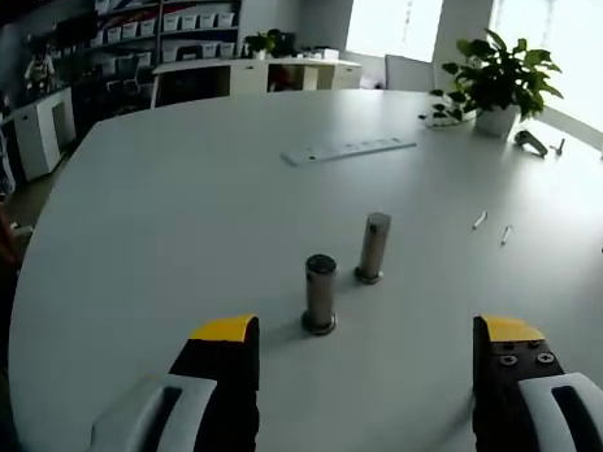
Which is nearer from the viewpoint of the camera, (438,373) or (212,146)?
(438,373)

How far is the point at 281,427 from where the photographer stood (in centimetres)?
13.7

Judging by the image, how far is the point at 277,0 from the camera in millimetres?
3953

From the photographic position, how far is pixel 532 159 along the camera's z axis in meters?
0.558

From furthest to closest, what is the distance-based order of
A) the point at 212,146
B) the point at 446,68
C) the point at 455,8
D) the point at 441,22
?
the point at 441,22
the point at 455,8
the point at 446,68
the point at 212,146

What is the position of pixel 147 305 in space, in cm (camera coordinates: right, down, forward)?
(-13.6, 7.0, 20.5)

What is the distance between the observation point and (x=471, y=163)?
1.576ft

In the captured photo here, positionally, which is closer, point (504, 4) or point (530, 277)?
point (530, 277)

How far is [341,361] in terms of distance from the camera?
176mm

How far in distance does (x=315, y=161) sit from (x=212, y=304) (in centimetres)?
29.4

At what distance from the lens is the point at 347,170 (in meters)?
0.414

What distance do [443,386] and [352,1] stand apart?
476.0 cm

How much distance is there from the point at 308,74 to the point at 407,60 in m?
2.170

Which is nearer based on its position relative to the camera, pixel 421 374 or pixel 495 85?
pixel 421 374

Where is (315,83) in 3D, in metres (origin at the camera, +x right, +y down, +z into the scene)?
(0.115, -1.853, 3.275)

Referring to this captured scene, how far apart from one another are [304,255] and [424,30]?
3.424m

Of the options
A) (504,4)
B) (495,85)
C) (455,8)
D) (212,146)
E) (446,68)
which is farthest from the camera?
(455,8)

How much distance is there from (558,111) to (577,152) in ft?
4.046

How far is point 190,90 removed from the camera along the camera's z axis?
13.245 feet

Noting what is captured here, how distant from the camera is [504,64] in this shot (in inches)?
21.93

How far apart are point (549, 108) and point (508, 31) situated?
2.789ft

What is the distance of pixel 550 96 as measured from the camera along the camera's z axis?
4.659ft

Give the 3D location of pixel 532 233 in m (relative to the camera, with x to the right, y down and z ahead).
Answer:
(0.318, 0.019, 0.287)
